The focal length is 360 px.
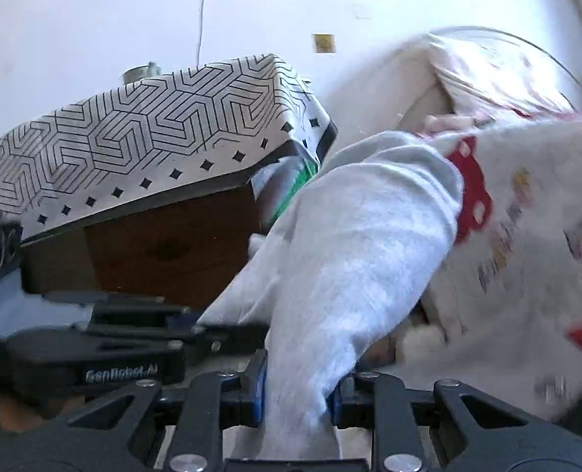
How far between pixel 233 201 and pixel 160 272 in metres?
0.188

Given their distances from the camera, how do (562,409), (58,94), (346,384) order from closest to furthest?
(346,384) → (562,409) → (58,94)

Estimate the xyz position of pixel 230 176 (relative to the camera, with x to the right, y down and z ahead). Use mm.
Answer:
(-93, -92, 543)

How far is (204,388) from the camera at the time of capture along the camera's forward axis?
82 mm

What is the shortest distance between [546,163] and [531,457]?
0.570 metres

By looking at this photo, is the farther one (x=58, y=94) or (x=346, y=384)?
(x=58, y=94)

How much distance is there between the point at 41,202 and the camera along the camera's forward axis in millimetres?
533

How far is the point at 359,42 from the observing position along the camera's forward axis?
1.145 metres

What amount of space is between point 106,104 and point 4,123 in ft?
3.411

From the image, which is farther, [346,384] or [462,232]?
[462,232]

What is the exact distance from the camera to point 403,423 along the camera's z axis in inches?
2.57

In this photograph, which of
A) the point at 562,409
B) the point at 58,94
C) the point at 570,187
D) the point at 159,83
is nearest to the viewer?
the point at 562,409

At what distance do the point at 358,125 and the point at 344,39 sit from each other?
337 mm

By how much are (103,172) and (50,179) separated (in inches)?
4.44

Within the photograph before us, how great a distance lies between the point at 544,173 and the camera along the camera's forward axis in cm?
46.6

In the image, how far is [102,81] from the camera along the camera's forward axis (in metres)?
1.102

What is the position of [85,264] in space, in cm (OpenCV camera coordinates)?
(-41.6, 4.8, 64.2)

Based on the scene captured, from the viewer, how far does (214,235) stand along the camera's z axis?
2.092 feet

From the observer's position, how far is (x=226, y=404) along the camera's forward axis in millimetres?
84

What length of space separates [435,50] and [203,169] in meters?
0.969

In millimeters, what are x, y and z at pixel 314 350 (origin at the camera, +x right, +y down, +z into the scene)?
(7, 35, 107)

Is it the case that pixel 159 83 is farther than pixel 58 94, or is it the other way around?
pixel 58 94

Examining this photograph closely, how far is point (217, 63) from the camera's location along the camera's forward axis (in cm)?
52.7
